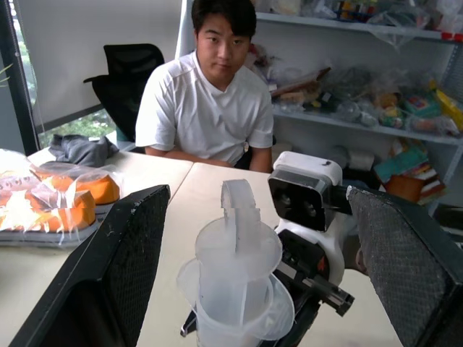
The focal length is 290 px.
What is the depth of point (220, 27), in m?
0.808
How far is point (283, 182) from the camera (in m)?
0.199
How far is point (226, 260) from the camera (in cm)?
11.3
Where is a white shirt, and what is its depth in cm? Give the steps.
Position in the image: (185, 115)
Edge pixels: (143, 95), (272, 119)
Size in pixels = √((272 − 143)² + (119 − 95)²) = 131 px
Real size ≈ 45.4 cm
Depth = focal length × real size / size in pixels = 290 × 45.4 / 131 = 100.5 cm
